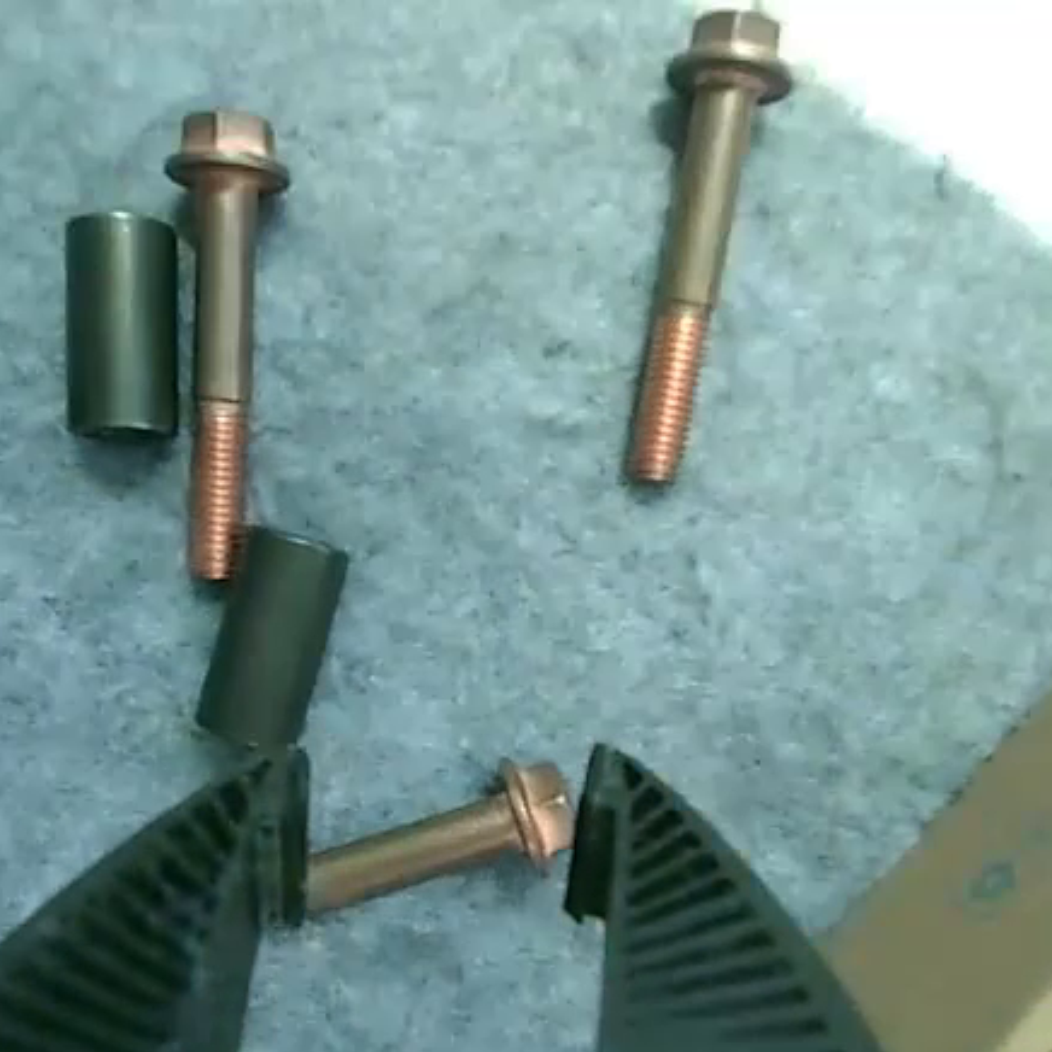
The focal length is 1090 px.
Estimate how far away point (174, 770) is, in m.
0.186
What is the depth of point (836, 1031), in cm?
8.8
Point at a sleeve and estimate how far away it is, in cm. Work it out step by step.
Pixel: (271, 633)
Endpoints: (241, 747), (299, 535)
Apparent size = √((299 − 241)² + (747 − 535)²) = 220 px
True size ≈ 3.5 cm
Distance from the camera = focal length × true size ÷ apparent size = 1090 × 3.5 ÷ 220 = 17.3 cm
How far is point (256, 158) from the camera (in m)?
0.171
